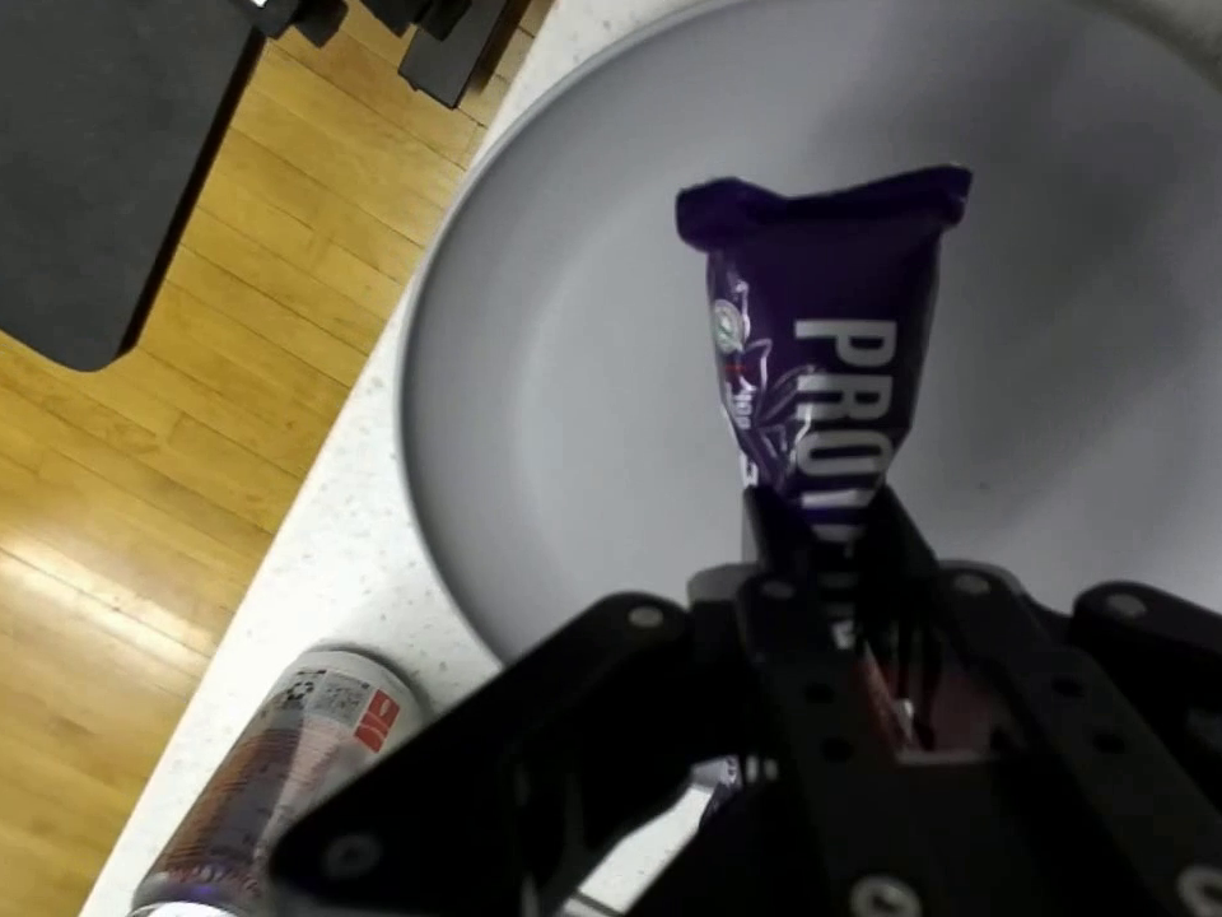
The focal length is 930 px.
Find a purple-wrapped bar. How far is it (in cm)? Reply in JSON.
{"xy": [829, 306], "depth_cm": 13.4}
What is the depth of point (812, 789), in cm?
8.1
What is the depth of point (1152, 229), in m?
0.241
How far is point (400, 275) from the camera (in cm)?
120.4
